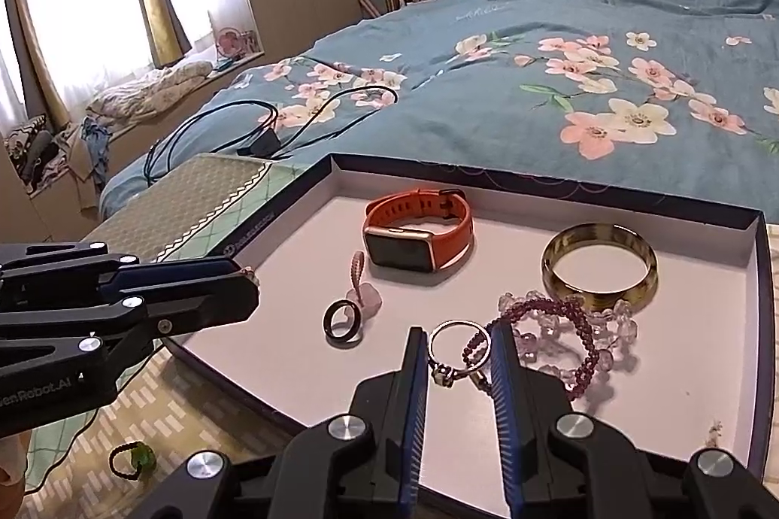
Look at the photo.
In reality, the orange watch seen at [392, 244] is six centimetres wide.
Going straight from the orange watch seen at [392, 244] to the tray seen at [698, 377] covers seventeen centimetres.
